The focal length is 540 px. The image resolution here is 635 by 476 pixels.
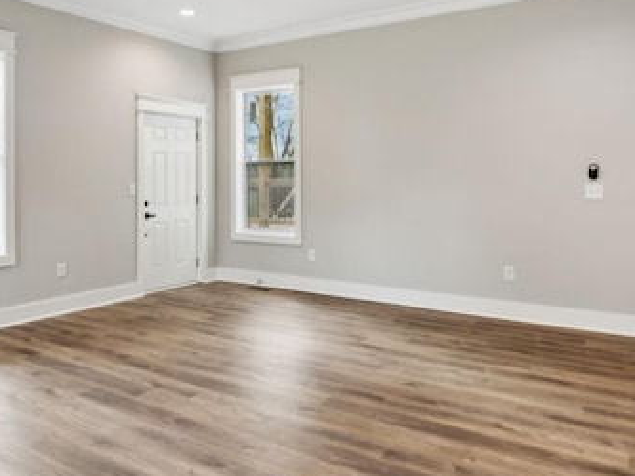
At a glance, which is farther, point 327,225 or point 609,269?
point 327,225

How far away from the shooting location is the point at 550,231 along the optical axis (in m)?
4.92

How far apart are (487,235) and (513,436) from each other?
8.51ft

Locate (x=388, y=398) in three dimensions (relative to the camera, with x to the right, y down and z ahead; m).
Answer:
(0.39, 0.91, 3.29)

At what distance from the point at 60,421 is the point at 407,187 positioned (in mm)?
3788

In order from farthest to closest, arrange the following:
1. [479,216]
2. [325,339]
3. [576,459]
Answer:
[479,216] → [325,339] → [576,459]

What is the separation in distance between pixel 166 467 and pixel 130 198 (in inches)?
145

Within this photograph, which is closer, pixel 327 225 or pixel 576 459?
pixel 576 459

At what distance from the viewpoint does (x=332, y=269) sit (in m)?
6.03

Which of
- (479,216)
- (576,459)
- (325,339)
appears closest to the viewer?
(576,459)

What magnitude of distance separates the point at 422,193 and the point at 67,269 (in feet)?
11.5

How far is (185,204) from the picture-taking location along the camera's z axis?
6.35m

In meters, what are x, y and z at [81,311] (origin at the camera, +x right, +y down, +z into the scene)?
(-2.27, 0.69, 5.11)

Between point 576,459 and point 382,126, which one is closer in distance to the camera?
point 576,459

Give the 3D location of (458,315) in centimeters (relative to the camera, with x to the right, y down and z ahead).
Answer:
(129, 69, 530)

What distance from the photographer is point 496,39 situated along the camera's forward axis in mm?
4947

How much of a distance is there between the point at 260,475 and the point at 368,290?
139 inches

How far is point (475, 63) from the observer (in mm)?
5064

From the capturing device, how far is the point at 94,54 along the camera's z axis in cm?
508

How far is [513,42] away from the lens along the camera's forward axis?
16.0ft

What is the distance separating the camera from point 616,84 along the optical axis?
4543 mm

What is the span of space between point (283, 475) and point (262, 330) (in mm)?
2234

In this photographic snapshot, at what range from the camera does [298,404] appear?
317 cm
